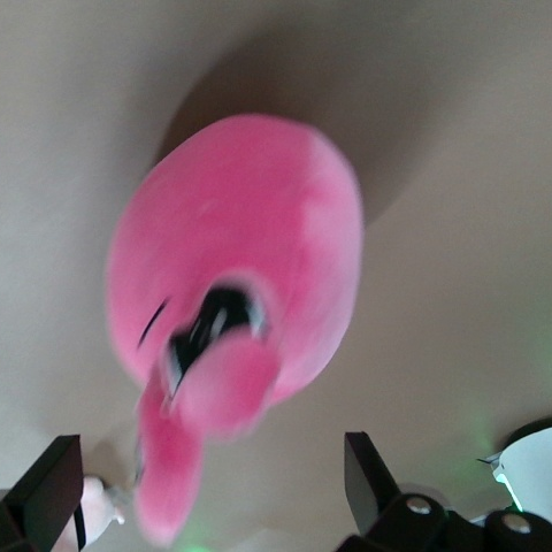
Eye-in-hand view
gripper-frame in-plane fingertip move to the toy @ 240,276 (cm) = 1 right, 6 up
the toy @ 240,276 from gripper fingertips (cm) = 6
